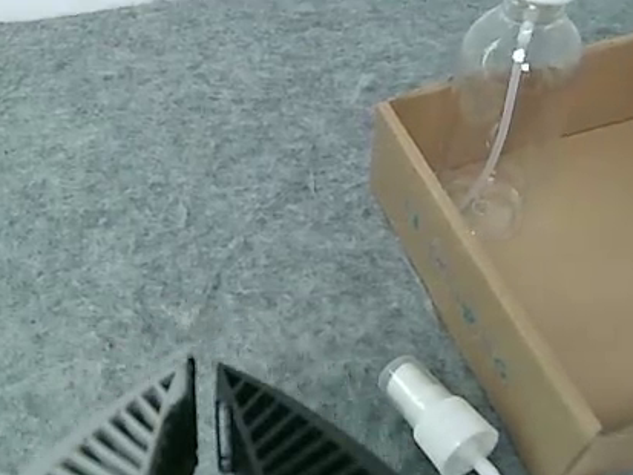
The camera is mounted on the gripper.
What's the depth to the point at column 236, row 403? around 11.9 cm
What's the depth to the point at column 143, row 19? around 46.4 cm
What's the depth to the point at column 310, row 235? around 34.7 cm
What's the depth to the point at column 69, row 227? around 35.0 cm
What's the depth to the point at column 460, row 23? around 46.5 cm
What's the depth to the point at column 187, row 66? around 43.2 cm
